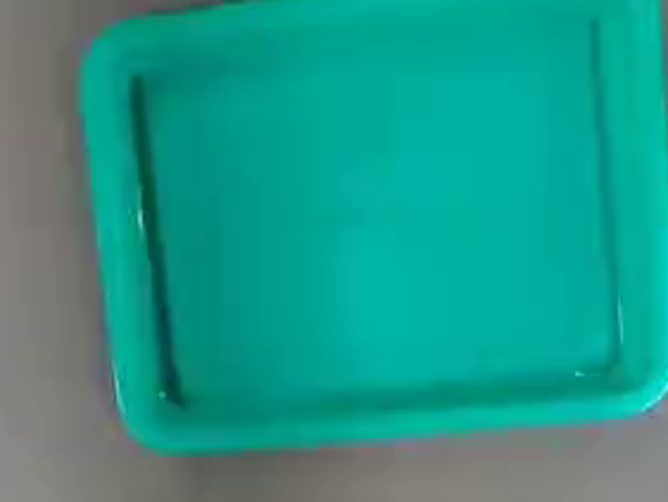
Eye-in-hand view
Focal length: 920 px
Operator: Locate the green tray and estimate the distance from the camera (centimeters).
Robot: (381, 198), 58.3 cm
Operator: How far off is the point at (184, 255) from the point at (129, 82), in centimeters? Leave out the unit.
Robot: 11.3
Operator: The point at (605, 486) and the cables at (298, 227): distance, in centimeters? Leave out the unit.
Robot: Cables not found
